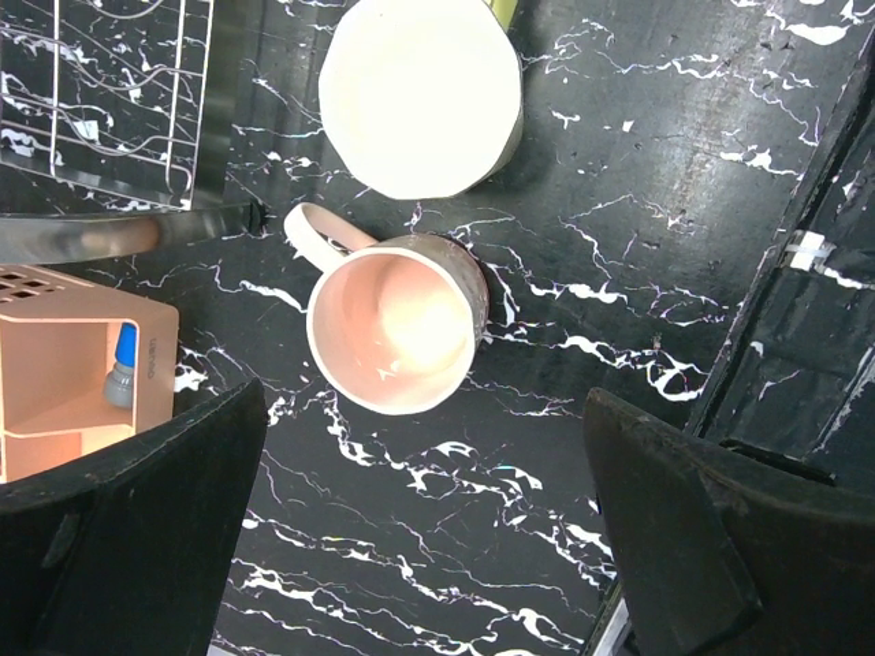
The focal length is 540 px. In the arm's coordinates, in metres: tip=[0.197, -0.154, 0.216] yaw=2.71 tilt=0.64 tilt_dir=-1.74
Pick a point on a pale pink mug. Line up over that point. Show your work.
Pale pink mug: at (399, 306)
Spot straight below the gripper: (472, 308)
Gap right in the picture ≈ -0.057 m
Gap up in the picture ≈ -0.018 m
Picture right, in the arm's axes = (cos(yaw), sin(yaw)) = (cos(2.71), sin(2.71)) = (-0.908, 0.418)
Picture up, in the arm's axes = (-sin(yaw), cos(yaw)) = (-0.418, -0.908)
Move = gap right * picture right + gap up * picture up = -0.057 * (-0.908, 0.418) + (-0.018) * (-0.418, -0.908) = (0.059, -0.007) m
Goal = tip + move = (0.197, -0.154) + (0.059, -0.007) = (0.256, -0.161) m
Length of the move = sqrt(0.059^2 + (-0.007)^2) = 0.059 m
Lined up already (within 0.02 m)? 0.059 >= 0.02, so no
